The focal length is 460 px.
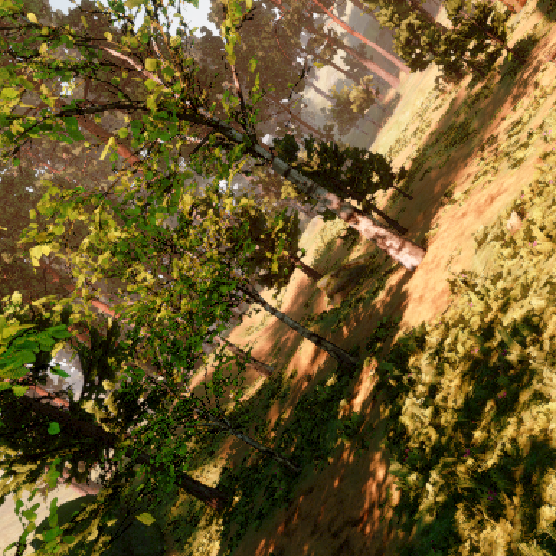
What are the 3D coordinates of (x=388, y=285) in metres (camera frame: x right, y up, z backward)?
(3.69, -0.29, -14.86)

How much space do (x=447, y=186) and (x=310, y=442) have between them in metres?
10.9

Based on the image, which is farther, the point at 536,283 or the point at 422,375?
the point at 422,375

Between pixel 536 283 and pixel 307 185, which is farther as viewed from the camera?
pixel 307 185

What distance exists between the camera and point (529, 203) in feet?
29.1

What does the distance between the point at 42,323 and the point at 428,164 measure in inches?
693

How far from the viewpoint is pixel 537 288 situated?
6932mm

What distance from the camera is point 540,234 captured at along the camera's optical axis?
727 cm

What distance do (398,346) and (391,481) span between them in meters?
3.84

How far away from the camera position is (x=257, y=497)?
14075 mm

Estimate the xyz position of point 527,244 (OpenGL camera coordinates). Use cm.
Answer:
(462, 62, -804)

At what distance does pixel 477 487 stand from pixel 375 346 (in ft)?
24.3

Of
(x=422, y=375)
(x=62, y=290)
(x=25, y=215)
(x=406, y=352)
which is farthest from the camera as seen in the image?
(x=25, y=215)

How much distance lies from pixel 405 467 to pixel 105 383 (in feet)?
30.6

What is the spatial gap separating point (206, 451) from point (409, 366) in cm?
1467

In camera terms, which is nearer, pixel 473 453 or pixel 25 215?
pixel 473 453

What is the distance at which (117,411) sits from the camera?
13611 mm

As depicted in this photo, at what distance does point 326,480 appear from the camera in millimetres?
10478

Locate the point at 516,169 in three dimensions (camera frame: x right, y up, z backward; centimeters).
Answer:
(599, 270, -1104)

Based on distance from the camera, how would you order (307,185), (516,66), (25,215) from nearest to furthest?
(307,185), (516,66), (25,215)

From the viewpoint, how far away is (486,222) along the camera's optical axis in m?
10.5

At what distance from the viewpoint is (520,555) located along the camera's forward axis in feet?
13.6

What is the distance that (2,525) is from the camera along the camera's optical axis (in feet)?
272
